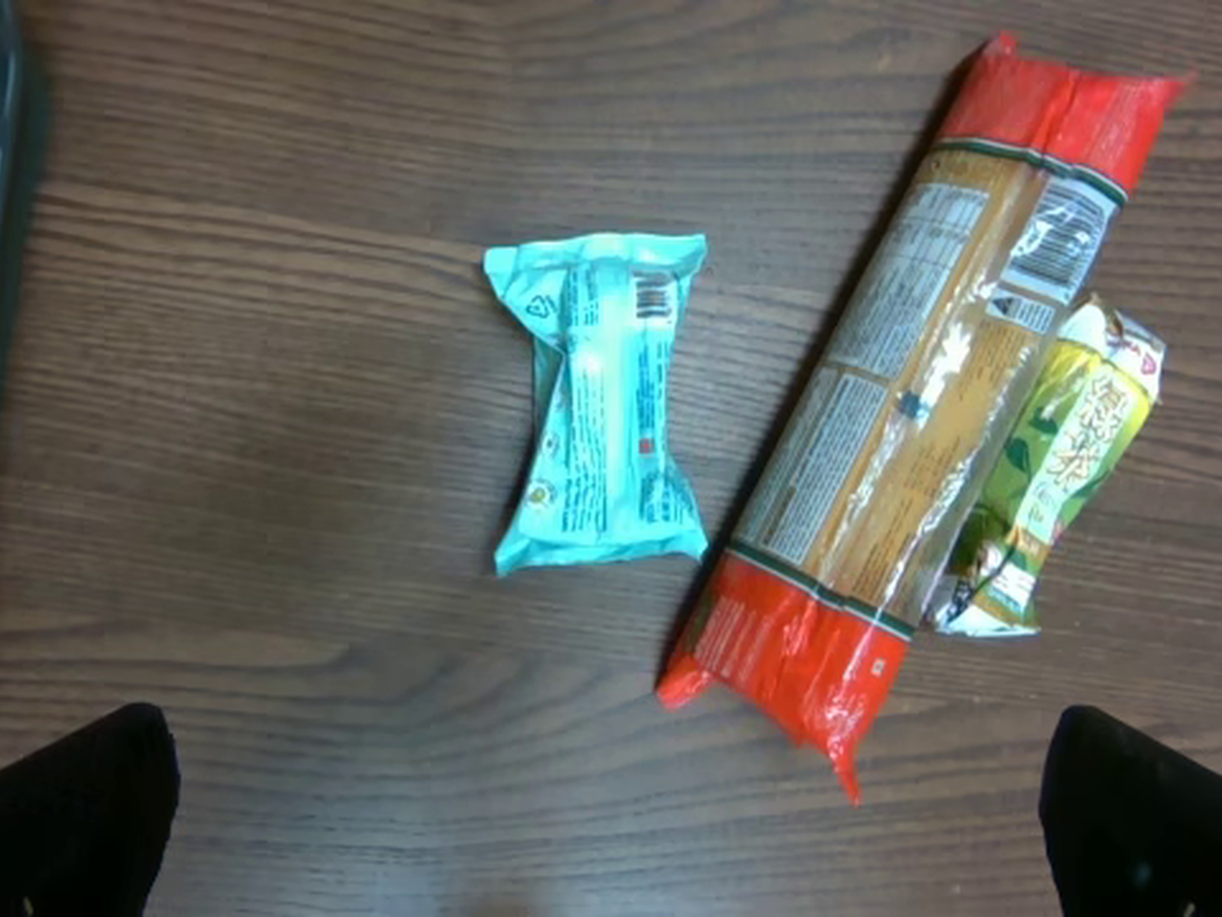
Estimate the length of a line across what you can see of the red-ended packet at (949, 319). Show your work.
True span ≈ 26.5 cm
Endpoints: (770, 714), (1065, 67)
Span in the image = sqrt((1065 - 770)^2 + (714 - 67)^2) = 711 px
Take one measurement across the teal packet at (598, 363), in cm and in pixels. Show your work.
True span ≈ 12.4 cm
Endpoints: (594, 235), (606, 561)
Span in the image = sqrt((606 - 594)^2 + (561 - 235)^2) = 326 px
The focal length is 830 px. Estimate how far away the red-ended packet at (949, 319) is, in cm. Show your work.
Distance from the camera = focal length * true span / span in the image = 830 * 26.5 / 711 = 30.9 cm
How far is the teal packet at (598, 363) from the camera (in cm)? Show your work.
Distance from the camera = focal length * true span / span in the image = 830 * 12.4 / 326 = 31.6 cm
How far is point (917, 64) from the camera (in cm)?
35.0
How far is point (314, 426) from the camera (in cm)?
32.3
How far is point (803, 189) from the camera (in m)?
0.345
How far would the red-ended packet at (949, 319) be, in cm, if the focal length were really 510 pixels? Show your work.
Distance from the camera = focal length * true span / span in the image = 510 * 26.5 / 711 = 19.0 cm
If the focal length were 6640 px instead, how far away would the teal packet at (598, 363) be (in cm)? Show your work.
Distance from the camera = focal length * true span / span in the image = 6640 * 12.4 / 326 = 252.6 cm
